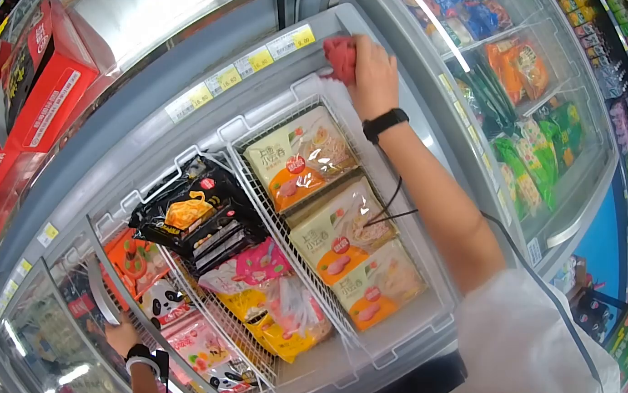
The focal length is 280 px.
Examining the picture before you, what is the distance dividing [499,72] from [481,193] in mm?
648

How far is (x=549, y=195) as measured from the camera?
0.601 metres

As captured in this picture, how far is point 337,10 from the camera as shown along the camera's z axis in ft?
1.405

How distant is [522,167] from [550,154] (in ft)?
0.619

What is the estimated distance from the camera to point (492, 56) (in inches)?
31.36

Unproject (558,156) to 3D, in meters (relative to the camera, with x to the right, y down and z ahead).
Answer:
(0.885, -0.145, 0.716)

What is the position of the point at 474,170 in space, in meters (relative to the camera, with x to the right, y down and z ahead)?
(0.320, -0.053, 0.492)

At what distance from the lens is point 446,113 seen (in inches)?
18.93

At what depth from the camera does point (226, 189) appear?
0.637 m

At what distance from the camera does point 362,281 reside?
0.780 metres

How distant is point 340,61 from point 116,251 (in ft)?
2.529

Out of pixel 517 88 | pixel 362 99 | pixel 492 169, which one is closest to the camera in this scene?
pixel 362 99

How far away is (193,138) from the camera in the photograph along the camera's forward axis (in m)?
0.523

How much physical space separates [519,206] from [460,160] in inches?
12.61

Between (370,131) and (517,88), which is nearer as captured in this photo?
(370,131)

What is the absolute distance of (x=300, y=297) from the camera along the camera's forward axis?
732 millimetres

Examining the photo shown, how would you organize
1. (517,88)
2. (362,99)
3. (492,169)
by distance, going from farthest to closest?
(517,88)
(492,169)
(362,99)

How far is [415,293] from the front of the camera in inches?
29.88

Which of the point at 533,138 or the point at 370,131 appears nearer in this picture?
the point at 370,131

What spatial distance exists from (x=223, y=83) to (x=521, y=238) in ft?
2.354

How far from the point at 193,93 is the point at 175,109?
1.69 inches

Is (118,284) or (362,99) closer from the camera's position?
(362,99)

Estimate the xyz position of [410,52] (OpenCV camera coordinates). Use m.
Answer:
(0.181, -0.276, 0.461)
